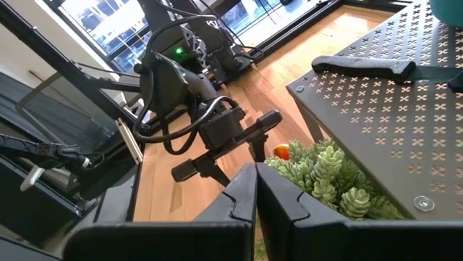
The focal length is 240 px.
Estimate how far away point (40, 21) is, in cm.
272.1
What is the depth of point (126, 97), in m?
0.953
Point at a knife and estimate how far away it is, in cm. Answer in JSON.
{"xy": [401, 71], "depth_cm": 19.8}
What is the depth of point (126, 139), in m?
0.690
